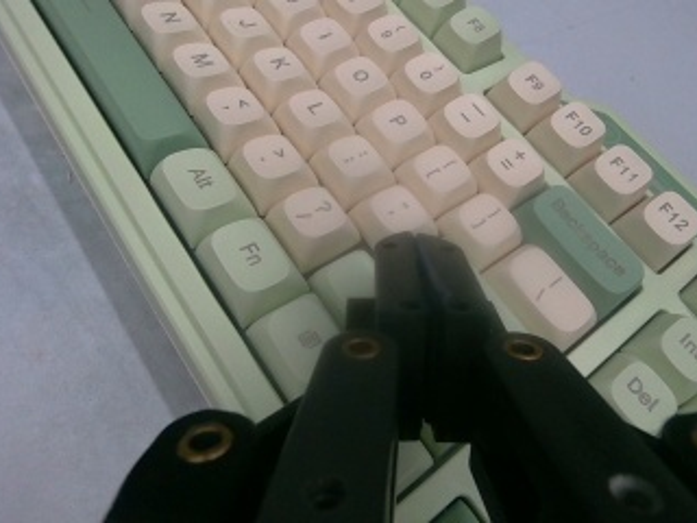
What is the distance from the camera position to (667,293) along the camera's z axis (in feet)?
0.41

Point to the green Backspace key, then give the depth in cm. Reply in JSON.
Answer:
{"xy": [580, 251], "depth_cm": 11.8}

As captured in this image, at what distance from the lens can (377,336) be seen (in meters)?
0.07

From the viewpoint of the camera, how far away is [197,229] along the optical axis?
11.0 centimetres

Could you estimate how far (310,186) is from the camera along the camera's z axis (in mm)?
119

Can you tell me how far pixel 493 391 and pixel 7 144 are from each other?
0.491 feet

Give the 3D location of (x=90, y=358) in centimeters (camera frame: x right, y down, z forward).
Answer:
(-6.2, 2.3, 11.7)

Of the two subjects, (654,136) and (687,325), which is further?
(654,136)

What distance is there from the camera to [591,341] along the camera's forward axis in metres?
0.12

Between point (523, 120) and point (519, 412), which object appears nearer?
point (519, 412)

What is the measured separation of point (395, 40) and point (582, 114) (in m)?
0.06

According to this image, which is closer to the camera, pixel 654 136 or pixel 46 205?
pixel 46 205

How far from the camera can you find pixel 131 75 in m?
0.13

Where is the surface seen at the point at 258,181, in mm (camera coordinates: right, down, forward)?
(-22, -19, 116)

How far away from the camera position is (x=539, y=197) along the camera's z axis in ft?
0.41

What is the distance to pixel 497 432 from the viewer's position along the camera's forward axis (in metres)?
0.07

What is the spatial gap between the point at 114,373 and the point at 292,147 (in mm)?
71

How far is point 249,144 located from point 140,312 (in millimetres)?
51
